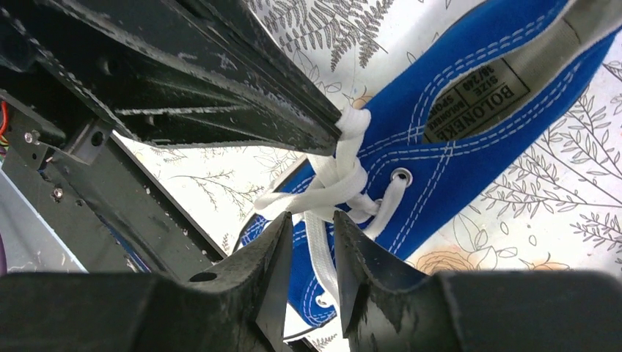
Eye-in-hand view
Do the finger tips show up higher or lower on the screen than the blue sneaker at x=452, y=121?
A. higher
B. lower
B. lower
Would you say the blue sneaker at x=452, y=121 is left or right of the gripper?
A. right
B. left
A. right
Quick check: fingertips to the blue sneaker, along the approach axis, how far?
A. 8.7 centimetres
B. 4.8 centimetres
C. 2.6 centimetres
B. 4.8 centimetres
